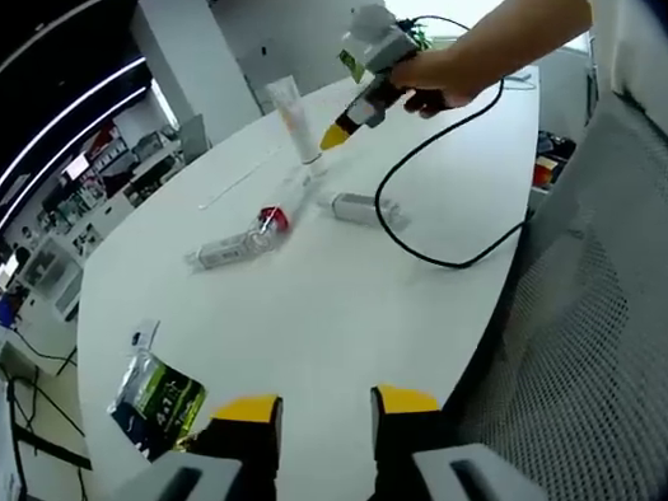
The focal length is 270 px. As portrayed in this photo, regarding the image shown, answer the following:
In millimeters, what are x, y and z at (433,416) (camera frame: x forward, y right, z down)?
(77, 36, 58)

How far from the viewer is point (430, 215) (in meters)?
0.31

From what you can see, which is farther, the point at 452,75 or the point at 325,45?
the point at 325,45

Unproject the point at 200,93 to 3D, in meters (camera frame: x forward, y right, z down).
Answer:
(2.251, -1.386, -1.712)

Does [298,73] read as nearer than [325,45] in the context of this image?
No

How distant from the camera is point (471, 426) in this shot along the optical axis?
0.471ft

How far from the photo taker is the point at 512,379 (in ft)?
0.50

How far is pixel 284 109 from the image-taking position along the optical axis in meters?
0.38

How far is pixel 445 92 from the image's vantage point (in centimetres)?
23.6

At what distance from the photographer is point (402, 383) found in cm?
18.4

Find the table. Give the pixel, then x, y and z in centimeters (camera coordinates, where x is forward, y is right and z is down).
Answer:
(327,331), at (23.9, -0.5, 7.4)

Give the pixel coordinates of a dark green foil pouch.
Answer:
(159, 401)

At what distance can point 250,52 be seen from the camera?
280.5cm

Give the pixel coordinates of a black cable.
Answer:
(421,257)

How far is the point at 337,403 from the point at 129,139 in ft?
18.89

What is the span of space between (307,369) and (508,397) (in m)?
0.17

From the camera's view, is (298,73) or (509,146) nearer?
(509,146)

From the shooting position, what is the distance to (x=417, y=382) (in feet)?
0.59

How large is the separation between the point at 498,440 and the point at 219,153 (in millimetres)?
1094

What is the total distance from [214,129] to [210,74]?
2.198ft
